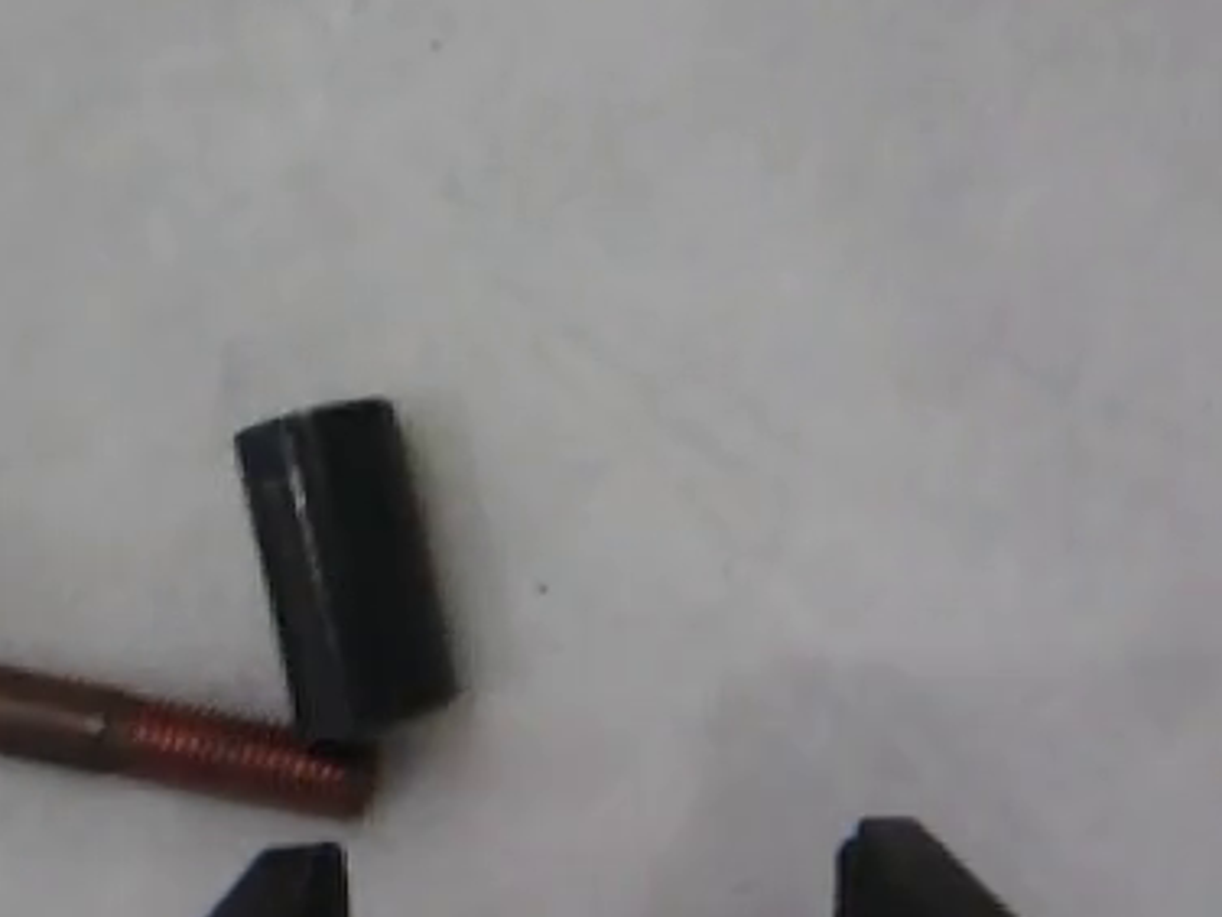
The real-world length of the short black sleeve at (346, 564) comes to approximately 3.4 cm.
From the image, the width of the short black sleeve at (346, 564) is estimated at 1.7 cm.
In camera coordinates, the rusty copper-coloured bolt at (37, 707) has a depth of 17.3 cm.
